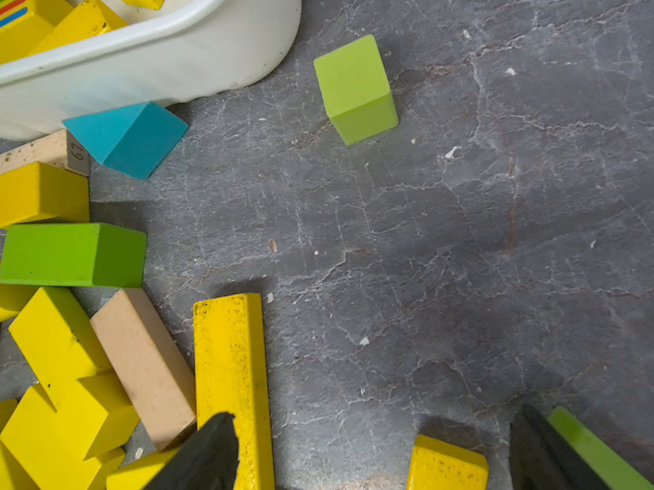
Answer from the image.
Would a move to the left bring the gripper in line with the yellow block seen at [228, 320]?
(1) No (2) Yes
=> 2
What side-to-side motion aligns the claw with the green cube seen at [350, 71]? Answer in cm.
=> left: 1.0 cm
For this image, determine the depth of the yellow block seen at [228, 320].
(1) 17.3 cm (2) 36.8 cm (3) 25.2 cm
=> 1
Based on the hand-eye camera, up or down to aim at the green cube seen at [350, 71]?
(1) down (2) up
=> 2
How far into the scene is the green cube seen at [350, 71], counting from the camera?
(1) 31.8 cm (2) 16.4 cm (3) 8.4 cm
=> 2
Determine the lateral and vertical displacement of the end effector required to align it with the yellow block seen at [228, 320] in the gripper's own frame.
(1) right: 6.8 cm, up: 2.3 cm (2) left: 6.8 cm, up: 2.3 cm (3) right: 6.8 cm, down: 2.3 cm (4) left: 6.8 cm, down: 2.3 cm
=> 4
